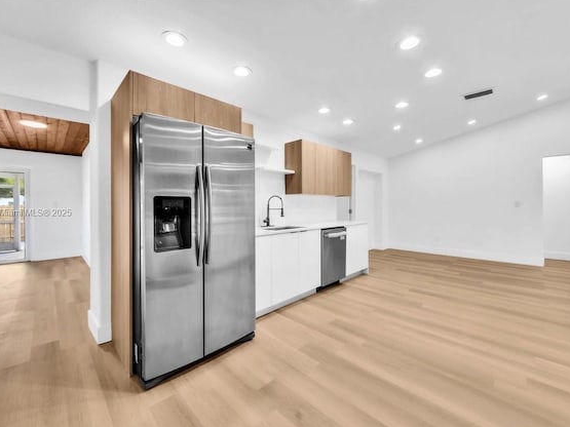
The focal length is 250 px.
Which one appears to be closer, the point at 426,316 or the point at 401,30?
the point at 401,30

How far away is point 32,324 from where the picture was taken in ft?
8.39

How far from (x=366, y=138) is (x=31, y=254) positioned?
7.87 m

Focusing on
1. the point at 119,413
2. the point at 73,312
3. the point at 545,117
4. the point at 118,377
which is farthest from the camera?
the point at 545,117

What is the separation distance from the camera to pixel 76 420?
1409 millimetres

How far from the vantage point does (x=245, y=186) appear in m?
2.28

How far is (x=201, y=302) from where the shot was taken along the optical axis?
195cm

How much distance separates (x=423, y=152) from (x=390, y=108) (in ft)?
10.8

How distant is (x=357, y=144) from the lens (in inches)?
232

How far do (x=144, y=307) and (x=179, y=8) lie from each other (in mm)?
2131

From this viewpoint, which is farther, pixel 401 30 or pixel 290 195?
pixel 290 195

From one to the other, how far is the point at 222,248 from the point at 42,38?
2291 mm

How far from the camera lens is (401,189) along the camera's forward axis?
7299 millimetres

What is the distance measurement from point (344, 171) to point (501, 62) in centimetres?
243

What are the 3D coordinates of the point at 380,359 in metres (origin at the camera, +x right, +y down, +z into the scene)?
(0.77, 1.20, 2.13)

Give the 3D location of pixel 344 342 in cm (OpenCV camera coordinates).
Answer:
(54, 119, 238)

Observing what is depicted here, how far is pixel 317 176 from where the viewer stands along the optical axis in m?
4.30

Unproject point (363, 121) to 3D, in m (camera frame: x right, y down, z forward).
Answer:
(1.36, -1.63, 4.59)

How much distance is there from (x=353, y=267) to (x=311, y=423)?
3.03 m

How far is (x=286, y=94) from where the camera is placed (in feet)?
11.0

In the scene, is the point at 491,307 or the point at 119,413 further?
the point at 491,307

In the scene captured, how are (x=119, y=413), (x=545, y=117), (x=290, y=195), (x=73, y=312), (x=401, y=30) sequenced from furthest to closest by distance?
(x=545, y=117), (x=290, y=195), (x=73, y=312), (x=401, y=30), (x=119, y=413)

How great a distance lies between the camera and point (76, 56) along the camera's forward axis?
2207 mm
